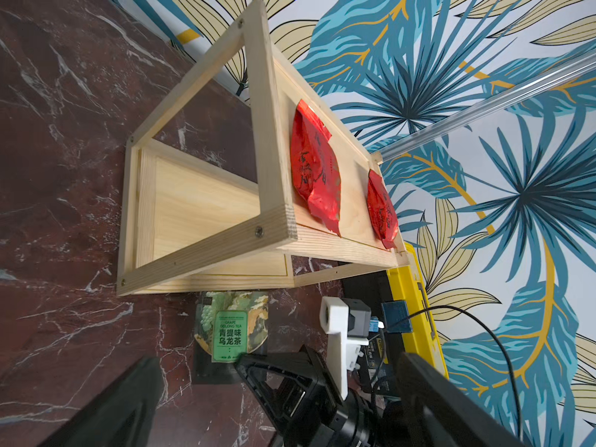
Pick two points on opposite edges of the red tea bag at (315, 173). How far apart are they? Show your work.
Real size ≈ 9.0 cm
Edges: (310, 108), (319, 218)
Size in the image = sqrt((319 - 310)^2 + (218 - 108)^2) = 110 px
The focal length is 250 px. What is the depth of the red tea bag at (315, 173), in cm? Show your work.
Depth = focal length * real size / size in the image = 250 * 9.0 / 110 = 20.5 cm
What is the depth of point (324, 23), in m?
0.465
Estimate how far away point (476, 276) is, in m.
0.691
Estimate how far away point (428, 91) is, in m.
0.669
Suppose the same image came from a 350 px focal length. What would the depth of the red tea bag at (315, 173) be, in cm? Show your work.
Depth = focal length * real size / size in the image = 350 * 9.0 / 110 = 28.6 cm
